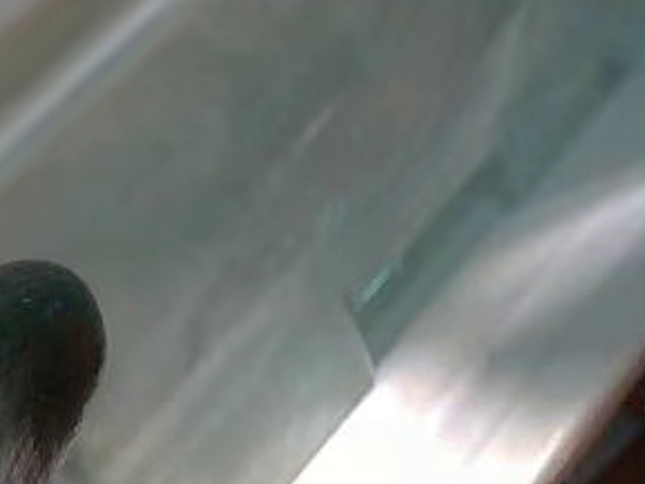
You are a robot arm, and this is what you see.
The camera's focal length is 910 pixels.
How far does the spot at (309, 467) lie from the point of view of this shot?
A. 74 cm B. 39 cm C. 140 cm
B
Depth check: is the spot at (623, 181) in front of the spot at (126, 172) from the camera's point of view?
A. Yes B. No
B
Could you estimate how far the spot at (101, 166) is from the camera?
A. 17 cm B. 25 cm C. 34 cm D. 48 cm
B
